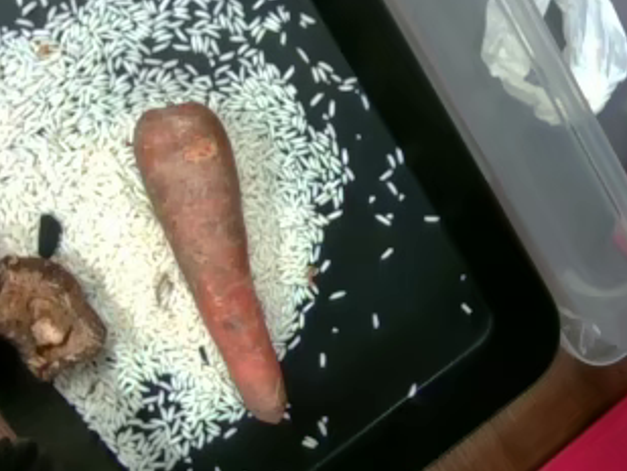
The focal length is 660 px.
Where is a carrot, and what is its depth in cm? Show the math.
Position in the image: (181, 141)
Opposite edges: (168, 109), (272, 421)
Apparent size = √((272 − 168)² + (421 − 109)²) = 329 px
Physical size ≈ 12.4 cm
Depth = focal length × physical size ÷ apparent size = 660 × 12.4 ÷ 329 = 24.9 cm
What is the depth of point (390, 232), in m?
0.286
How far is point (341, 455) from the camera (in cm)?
28.0
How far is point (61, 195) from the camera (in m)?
0.246
